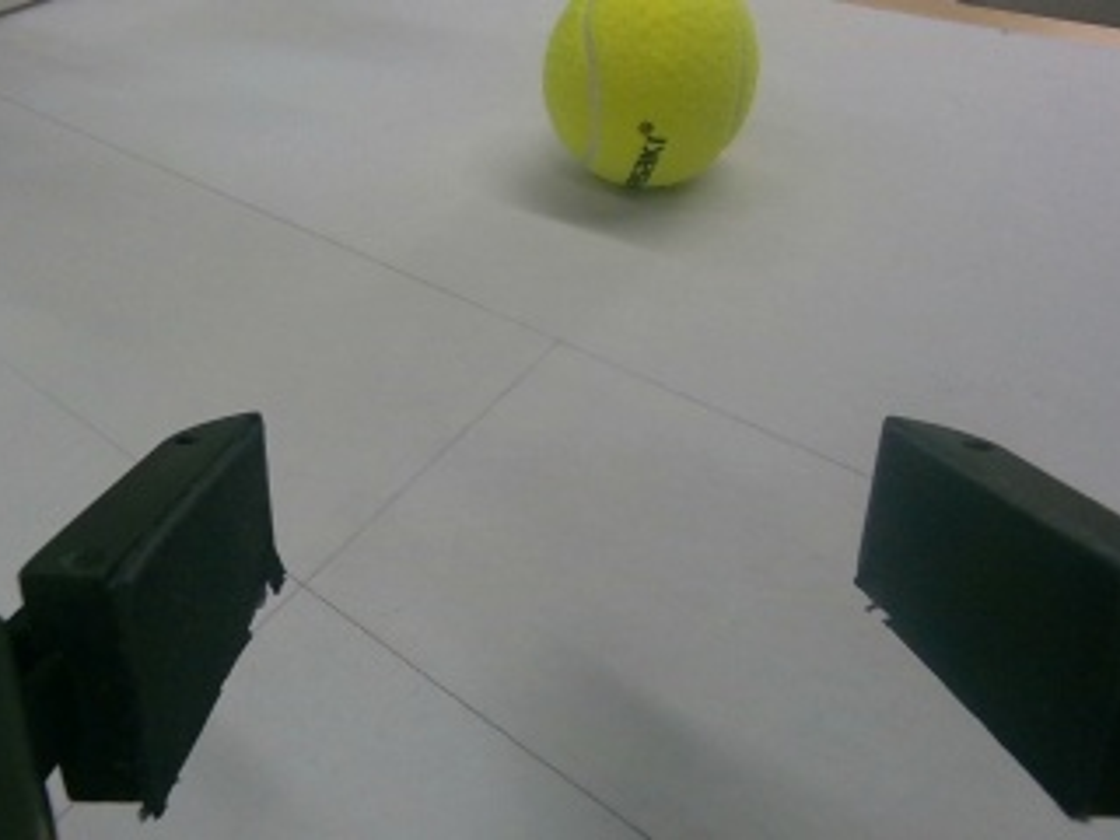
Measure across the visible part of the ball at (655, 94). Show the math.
Physical span ≈ 6.3 cm
Edge pixels: (544, 94), (754, 94)
Span in pixels = 754 − 544 = 210 px
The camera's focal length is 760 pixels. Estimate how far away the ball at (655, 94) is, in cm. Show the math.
Distance = focal length × physical span ÷ span in pixels = 760 × 6.3 ÷ 210 = 22.8 cm
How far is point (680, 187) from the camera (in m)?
0.257
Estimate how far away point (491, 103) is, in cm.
30.7
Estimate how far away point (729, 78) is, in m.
0.217
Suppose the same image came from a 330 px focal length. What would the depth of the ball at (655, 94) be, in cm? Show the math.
Distance = focal length × physical span ÷ span in pixels = 330 × 6.3 ÷ 210 = 9.9 cm
